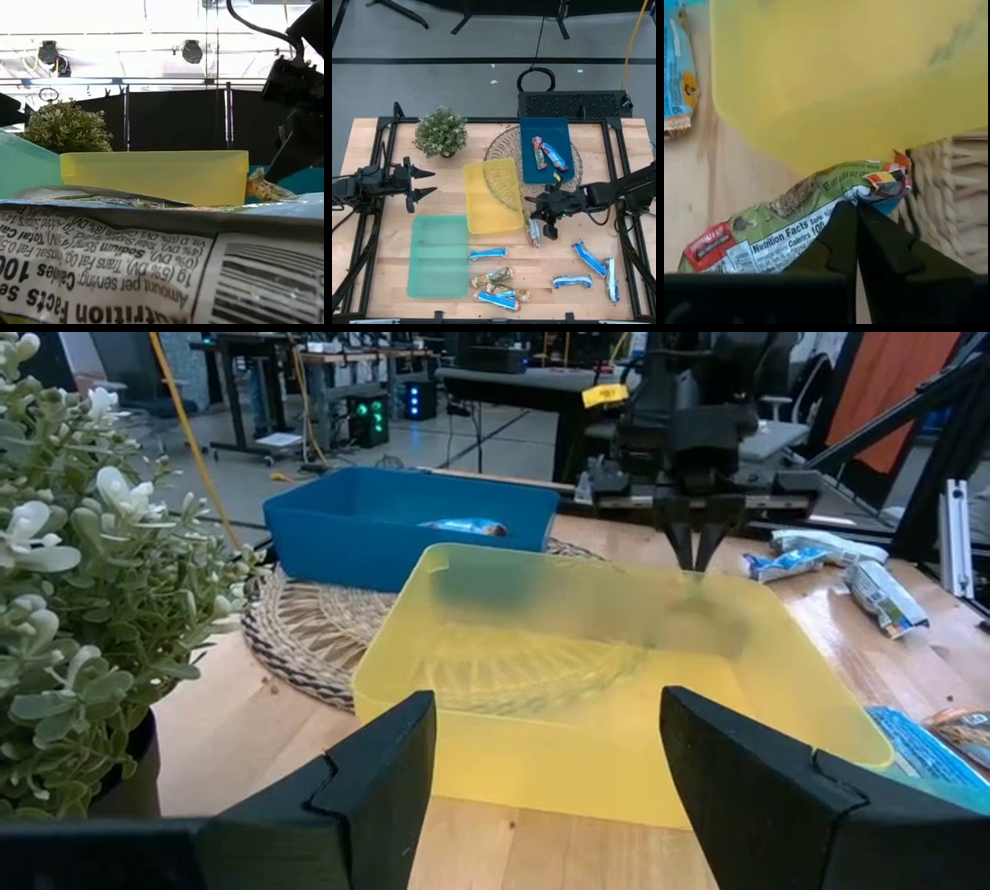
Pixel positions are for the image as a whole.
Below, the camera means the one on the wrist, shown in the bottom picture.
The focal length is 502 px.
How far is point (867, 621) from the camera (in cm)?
49.7
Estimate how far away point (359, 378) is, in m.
4.94
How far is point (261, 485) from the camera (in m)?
3.81
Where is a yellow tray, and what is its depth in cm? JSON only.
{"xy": [622, 689], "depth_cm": 36.7}
